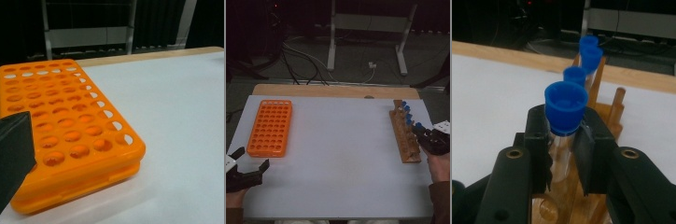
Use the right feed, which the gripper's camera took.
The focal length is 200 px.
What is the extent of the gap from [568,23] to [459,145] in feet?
6.688

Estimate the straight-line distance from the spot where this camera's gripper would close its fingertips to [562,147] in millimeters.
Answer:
29

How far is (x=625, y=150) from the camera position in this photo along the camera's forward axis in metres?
0.073

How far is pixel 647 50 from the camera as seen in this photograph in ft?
6.226

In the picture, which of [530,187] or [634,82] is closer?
[530,187]

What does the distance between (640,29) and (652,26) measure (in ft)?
0.257

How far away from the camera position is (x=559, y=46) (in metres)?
1.912

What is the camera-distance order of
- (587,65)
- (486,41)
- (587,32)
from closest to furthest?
(587,65), (486,41), (587,32)

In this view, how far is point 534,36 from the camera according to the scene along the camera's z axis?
2062mm

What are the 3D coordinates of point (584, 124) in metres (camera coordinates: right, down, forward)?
(0.008, 0.005, 0.086)

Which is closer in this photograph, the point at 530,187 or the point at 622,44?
the point at 530,187

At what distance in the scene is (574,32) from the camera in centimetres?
203.6

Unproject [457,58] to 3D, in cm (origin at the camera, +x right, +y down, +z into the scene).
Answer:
(-23.1, -11.6, 41.3)

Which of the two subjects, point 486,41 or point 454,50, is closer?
point 454,50

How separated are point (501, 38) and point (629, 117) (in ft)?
4.931

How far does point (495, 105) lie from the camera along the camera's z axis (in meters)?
0.306

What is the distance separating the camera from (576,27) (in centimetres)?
203.6

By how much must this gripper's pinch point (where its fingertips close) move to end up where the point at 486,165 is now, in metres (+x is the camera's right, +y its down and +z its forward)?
(-0.085, 0.056, 0.112)

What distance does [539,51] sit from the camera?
1838 millimetres

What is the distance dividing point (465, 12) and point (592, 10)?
920mm

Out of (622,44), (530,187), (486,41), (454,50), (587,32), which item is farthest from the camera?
(622,44)

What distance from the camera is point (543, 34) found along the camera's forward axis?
2.082 m

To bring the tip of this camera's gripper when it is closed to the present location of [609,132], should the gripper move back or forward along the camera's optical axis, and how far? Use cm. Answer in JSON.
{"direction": "back", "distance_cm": 3.2}

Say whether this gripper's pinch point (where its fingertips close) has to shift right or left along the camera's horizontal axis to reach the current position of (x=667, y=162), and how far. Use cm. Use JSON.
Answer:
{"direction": "right", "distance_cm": 12.1}

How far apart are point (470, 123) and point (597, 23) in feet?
5.074

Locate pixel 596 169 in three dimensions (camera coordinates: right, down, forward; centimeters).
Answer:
(1.2, 2.2, 8.0)

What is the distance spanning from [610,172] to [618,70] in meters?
0.390
